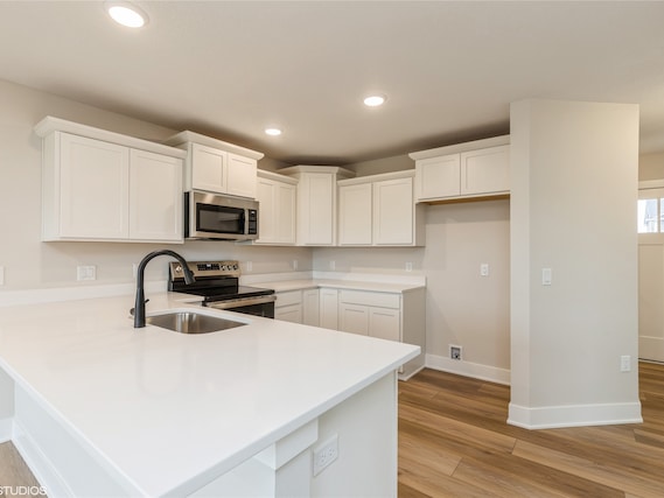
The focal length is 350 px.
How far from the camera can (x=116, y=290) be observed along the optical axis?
2.77 m

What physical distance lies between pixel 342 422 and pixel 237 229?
2461 mm

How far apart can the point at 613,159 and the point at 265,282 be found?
3444 mm

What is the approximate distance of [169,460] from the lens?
0.64m

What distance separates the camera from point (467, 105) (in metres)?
2.74

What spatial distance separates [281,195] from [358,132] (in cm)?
119

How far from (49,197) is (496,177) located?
11.4ft

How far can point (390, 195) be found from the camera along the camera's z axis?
12.7 ft

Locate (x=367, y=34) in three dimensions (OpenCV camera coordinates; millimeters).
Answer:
(184, -1138, 1840)

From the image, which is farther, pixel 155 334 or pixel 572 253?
pixel 572 253

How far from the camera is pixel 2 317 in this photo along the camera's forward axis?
6.20 ft

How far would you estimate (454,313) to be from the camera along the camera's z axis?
3.75 meters

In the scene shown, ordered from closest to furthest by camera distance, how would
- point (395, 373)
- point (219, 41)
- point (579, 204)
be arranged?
1. point (395, 373)
2. point (219, 41)
3. point (579, 204)

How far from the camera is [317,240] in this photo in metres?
4.19

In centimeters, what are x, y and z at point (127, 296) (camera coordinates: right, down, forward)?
(-165, 39, 278)

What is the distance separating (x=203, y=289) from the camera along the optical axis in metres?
3.25

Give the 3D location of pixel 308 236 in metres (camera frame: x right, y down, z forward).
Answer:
(-0.28, -0.15, 4.18)

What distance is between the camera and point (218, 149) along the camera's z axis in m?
3.16

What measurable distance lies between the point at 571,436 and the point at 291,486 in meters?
2.48

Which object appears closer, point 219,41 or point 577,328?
point 219,41

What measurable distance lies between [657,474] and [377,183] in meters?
3.13

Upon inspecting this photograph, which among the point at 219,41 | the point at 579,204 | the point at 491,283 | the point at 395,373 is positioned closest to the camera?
the point at 395,373

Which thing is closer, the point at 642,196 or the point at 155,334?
the point at 155,334
